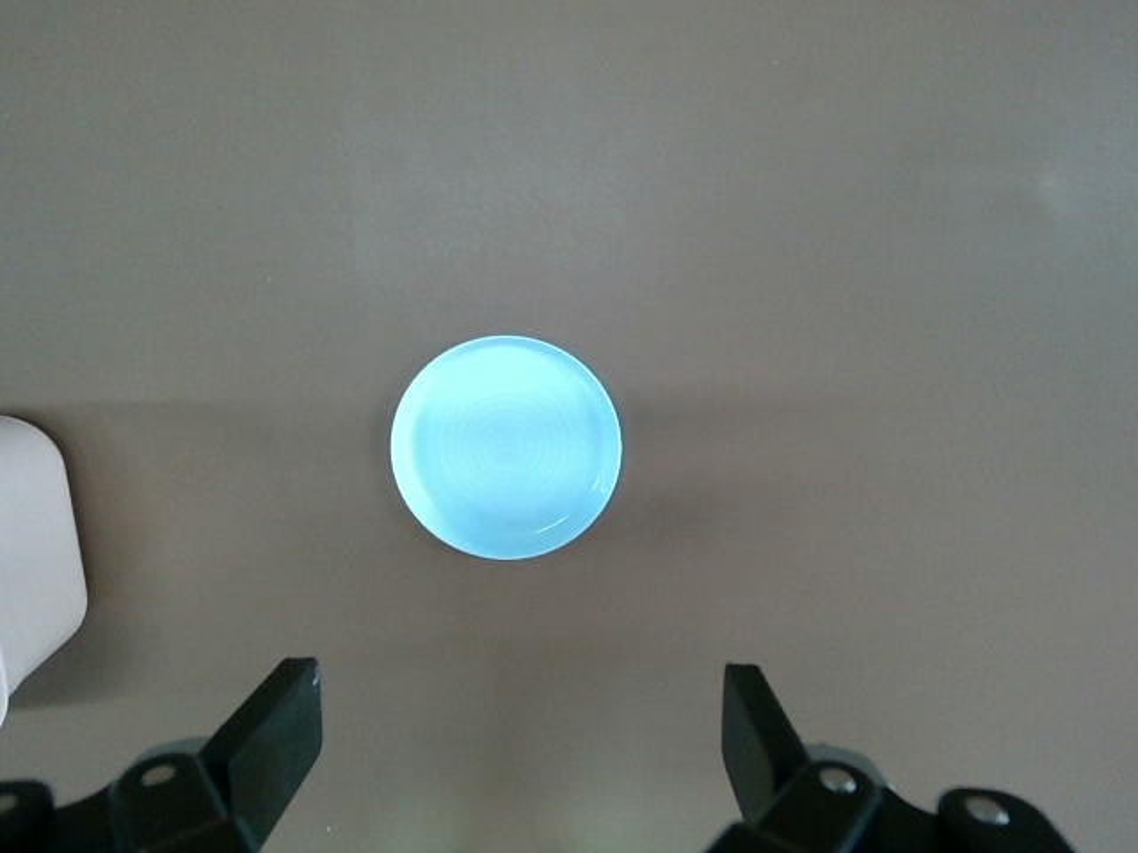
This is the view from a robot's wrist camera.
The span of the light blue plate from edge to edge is 185 mm.
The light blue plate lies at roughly 565 mm from the camera.
